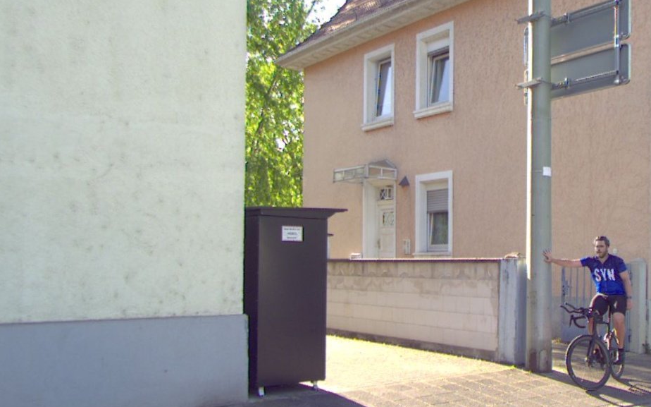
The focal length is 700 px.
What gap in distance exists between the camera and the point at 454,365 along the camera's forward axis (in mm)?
9224

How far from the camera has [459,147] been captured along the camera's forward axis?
15687mm

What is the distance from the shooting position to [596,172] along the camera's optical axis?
12536mm

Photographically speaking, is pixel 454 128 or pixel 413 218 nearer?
pixel 454 128

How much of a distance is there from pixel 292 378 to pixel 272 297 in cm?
90

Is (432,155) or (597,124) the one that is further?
(432,155)

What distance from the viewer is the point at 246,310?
24.2 ft

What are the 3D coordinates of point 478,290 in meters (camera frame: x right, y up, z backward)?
(2.28, -1.25, -10.19)

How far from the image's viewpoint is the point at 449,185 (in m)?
15.9

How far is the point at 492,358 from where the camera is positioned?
9.70 metres

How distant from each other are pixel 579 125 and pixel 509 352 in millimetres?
5305

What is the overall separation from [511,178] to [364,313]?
170 inches

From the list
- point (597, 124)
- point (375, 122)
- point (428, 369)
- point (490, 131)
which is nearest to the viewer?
point (428, 369)

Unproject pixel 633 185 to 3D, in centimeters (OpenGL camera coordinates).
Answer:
(543, 34, -1182)

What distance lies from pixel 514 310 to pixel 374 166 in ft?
29.8

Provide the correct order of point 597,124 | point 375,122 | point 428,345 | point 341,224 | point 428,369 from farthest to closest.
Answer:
point 341,224
point 375,122
point 597,124
point 428,345
point 428,369

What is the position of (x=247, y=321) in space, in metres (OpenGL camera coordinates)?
(-0.79, -1.17, -7.29)

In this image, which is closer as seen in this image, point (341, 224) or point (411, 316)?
point (411, 316)

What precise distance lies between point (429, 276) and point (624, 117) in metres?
4.61

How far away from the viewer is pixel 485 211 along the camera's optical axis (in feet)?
48.8

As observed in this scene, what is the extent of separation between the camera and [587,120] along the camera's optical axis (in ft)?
41.8

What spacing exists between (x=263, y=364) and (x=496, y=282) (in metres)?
4.01

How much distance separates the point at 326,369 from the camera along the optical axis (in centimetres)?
904
